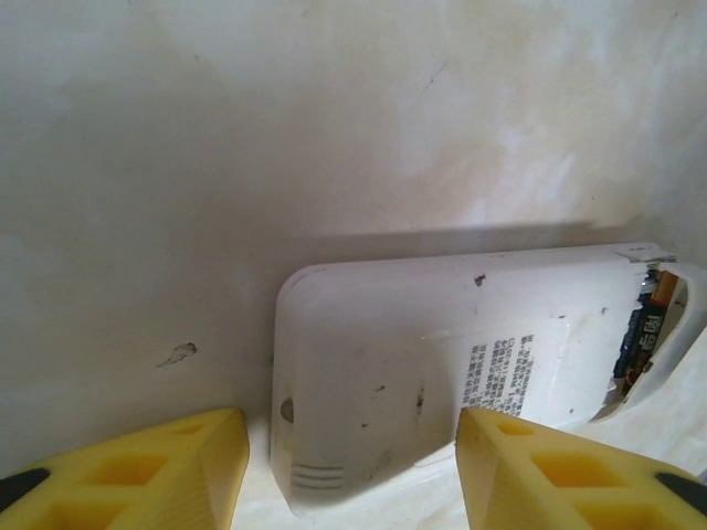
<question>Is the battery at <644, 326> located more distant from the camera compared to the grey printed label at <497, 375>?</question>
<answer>Yep.</answer>
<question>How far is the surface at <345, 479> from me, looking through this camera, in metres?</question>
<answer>0.085 m, roughly.</answer>
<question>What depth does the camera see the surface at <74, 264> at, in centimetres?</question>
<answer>It's about 6.9 cm away.</answer>
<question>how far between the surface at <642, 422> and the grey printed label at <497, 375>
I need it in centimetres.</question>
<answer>Approximately 12.9 cm.</answer>
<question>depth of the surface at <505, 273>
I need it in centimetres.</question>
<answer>Looks like 9.0 cm.</answer>
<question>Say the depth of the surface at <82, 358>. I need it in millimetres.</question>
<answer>Maybe 74 mm.</answer>
